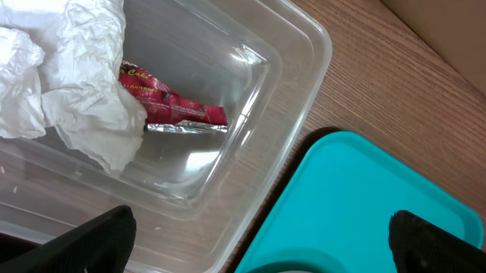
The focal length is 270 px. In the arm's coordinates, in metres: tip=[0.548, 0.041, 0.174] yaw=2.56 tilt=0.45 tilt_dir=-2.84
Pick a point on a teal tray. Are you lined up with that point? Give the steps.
Teal tray: at (322, 235)
Where the gripper would land: (209, 140)
Gap right in the picture: about 0.129 m
Gap up in the picture: about -0.118 m
Picture right, in the arm's axes = (cos(yaw), sin(yaw)) = (cos(2.56), sin(2.56)) = (-0.836, 0.549)
Picture up, in the arm's axes = (-sin(yaw), cos(yaw)) = (-0.549, -0.836)
Move = gap right * picture right + gap up * picture up = 0.129 * (-0.836, 0.549) + (-0.118) * (-0.549, -0.836) = (-0.043, 0.169) m
Goal = tip + move = (0.548, 0.041) + (-0.043, 0.169) = (0.505, 0.210) m
Length of the move = sqrt((-0.043)^2 + 0.169^2) = 0.174 m
Lined up (within 0.02 m)? 0.174 >= 0.02, so no
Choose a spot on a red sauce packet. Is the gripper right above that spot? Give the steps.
Red sauce packet: at (177, 116)
Where the gripper would land: (209, 140)
Gap right in the picture: about -0.029 m
Gap up in the picture: about 0.028 m
Picture right, in the arm's axes = (cos(yaw), sin(yaw)) = (cos(2.56), sin(2.56)) = (-0.836, 0.549)
Picture up, in the arm's axes = (-sin(yaw), cos(yaw)) = (-0.549, -0.836)
Move = gap right * picture right + gap up * picture up = -0.029 * (-0.836, 0.549) + 0.028 * (-0.549, -0.836) = (0.009, -0.039) m
Goal = tip + move = (0.548, 0.041) + (0.009, -0.039) = (0.557, 0.002) m
Length of the move = sqrt(0.009^2 + (-0.039)^2) = 0.040 m
Lined up (within 0.02 m)? 0.040 >= 0.02, so no
